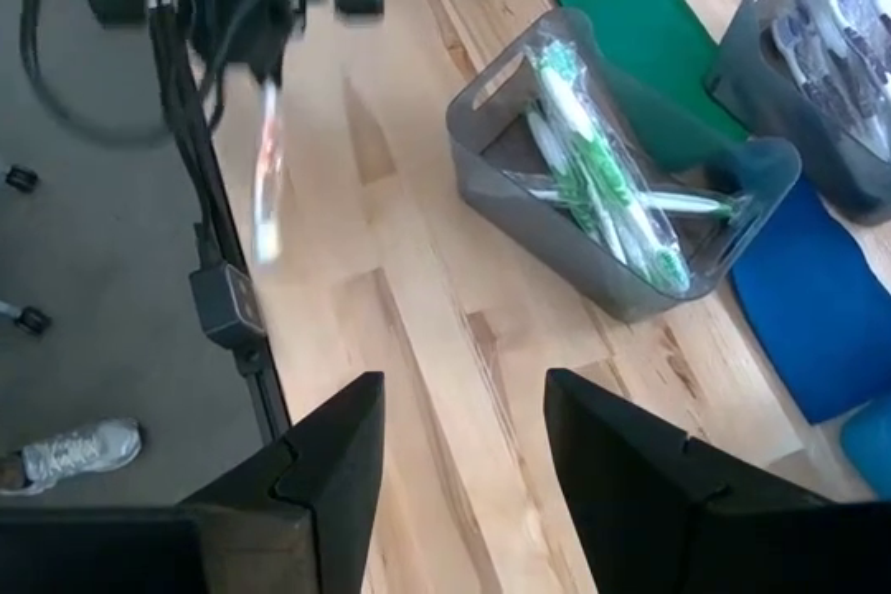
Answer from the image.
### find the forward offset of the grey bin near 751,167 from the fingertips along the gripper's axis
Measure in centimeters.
Approximately 27.5 cm

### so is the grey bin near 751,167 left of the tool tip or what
No

